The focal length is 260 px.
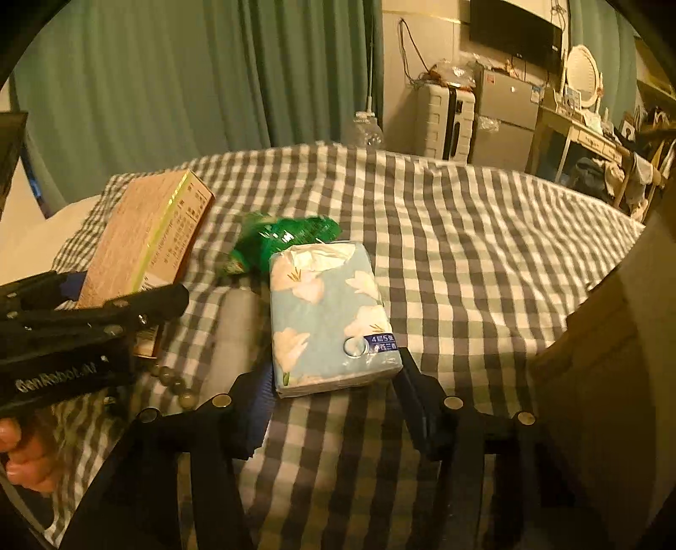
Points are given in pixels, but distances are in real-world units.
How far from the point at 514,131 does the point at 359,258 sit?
1.558 metres

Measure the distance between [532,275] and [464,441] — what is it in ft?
0.496

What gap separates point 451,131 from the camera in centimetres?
110.7

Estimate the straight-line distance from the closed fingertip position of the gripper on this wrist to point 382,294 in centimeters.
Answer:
4.6

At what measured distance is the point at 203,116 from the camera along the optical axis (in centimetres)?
105.6

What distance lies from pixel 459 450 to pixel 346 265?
9.0 centimetres

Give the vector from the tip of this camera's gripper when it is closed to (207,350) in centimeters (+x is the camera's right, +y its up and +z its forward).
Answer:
(-7.7, -0.3, 0.8)

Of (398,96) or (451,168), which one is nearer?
(451,168)

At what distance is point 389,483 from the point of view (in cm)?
8.8

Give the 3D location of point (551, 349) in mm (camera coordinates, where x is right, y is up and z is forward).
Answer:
(109, -33, 96)

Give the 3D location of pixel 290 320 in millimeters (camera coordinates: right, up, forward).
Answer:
(-19, -15, 106)

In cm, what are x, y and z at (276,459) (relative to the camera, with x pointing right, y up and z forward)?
(-2.8, -8.2, 9.9)

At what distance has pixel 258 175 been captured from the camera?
8.91 inches

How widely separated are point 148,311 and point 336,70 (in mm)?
1807

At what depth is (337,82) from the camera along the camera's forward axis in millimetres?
1326

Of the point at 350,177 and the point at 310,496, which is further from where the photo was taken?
the point at 350,177

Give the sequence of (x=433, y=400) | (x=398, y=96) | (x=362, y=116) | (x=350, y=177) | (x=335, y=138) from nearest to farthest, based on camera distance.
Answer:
(x=433, y=400), (x=350, y=177), (x=362, y=116), (x=398, y=96), (x=335, y=138)

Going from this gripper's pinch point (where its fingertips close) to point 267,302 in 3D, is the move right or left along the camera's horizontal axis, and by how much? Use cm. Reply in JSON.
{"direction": "left", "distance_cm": 4.3}

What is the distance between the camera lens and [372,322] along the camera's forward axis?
0.337 feet

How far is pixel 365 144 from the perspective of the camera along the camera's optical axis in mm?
1143

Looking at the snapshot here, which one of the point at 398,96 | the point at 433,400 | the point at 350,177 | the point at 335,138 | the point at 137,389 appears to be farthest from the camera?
the point at 335,138

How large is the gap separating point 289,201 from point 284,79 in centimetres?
176.7

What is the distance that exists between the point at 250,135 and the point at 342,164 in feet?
5.630

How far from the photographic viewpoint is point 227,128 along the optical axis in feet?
4.280

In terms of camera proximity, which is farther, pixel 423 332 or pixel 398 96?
pixel 398 96

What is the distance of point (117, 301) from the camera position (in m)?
0.082

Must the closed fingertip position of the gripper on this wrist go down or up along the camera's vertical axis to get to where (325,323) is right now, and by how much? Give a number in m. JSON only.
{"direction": "up", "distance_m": 0.021}
